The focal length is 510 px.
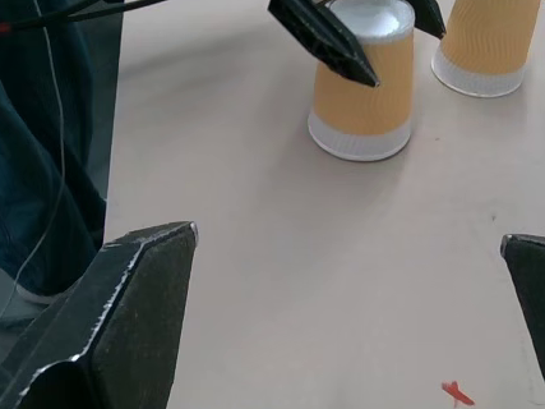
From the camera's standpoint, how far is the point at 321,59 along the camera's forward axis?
0.953 feet

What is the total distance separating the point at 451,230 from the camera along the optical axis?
295 millimetres

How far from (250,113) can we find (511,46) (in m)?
0.192

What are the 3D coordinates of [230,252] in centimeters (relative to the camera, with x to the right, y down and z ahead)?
(-2.3, 2.7, 29.0)

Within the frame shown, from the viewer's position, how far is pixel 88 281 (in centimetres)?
7.0

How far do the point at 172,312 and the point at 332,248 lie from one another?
0.210 metres

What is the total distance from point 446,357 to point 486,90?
21.8cm

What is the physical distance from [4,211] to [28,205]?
4.2 centimetres

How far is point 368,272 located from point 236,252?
75mm

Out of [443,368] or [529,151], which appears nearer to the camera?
[443,368]

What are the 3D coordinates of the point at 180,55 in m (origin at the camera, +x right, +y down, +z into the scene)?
(-0.072, -0.118, 0.412)

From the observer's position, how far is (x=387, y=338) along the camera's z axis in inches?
9.95

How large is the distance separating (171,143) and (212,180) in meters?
0.045

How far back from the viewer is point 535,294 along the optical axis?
0.087 metres

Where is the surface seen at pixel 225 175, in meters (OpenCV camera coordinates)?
(-0.030, -0.018, 0.329)

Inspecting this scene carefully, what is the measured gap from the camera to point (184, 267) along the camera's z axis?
9.5cm

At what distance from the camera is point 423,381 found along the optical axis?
0.237 meters

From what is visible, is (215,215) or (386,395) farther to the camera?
(215,215)

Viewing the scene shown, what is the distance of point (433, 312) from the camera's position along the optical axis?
0.855ft

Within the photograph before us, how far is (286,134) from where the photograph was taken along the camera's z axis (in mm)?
353

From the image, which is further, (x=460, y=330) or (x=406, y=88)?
(x=406, y=88)
